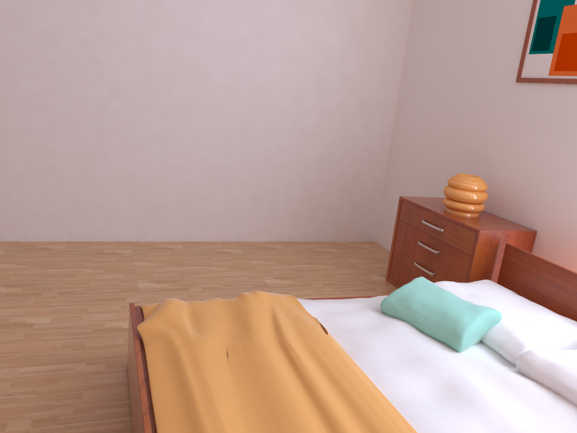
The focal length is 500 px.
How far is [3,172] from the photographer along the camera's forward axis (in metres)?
3.38

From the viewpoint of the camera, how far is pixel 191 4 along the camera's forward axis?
11.5 feet

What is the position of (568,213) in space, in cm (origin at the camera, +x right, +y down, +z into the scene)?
(150, -1, 268)

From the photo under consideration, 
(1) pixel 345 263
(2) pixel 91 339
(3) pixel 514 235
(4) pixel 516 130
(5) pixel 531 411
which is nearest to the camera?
(5) pixel 531 411

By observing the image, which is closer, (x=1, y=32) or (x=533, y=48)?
(x=533, y=48)

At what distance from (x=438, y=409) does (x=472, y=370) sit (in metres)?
0.33

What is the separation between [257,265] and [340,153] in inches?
49.6

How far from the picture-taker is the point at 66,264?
3226 millimetres

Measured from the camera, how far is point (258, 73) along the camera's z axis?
12.4ft

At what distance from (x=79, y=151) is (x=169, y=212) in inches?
30.4

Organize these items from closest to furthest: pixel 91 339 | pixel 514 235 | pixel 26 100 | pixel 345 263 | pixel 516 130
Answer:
pixel 91 339 < pixel 514 235 < pixel 516 130 < pixel 26 100 < pixel 345 263

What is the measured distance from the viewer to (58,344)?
90.3 inches

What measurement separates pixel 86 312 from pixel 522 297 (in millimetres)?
2227

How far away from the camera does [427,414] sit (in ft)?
5.05

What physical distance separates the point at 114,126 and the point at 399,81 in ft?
7.62

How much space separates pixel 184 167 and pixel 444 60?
2085 millimetres

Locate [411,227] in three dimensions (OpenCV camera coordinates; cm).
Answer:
(82, 7, 333)

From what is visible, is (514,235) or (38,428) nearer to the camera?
(38,428)

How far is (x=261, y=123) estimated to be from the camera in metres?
3.90

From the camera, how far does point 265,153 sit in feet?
13.0

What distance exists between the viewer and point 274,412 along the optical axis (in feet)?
4.76

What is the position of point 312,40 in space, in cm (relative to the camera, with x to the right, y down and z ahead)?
(18, -136, 386)
